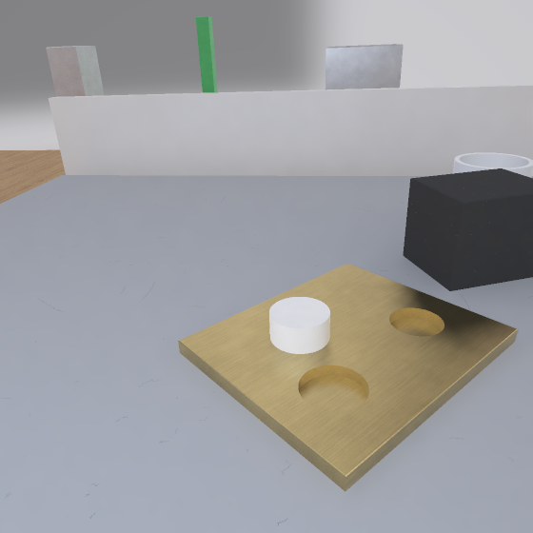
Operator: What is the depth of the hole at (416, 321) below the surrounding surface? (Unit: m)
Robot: 0.009
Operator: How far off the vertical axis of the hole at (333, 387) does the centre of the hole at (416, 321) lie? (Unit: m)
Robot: 0.098
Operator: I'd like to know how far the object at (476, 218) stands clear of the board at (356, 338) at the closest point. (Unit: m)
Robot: 0.034
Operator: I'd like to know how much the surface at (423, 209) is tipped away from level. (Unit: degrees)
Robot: 90
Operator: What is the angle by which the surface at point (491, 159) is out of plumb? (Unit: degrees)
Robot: 1
